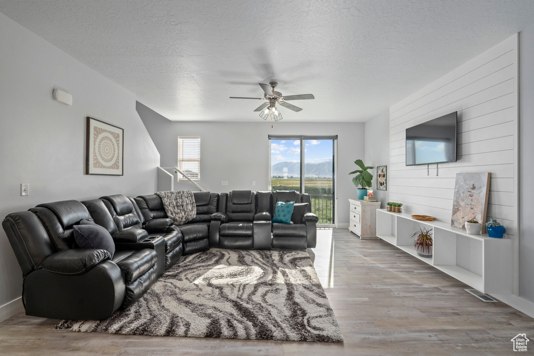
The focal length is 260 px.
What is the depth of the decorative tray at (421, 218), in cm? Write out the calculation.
Edges: (411, 216), (435, 219)
True span ~ 34.0 cm
Apparent span = sqrt((435 - 411)**2 + (219 - 216)**2) = 24 px
Depth = focal length * true span / apparent span = 260 * 34.0 / 24 = 368.3 cm
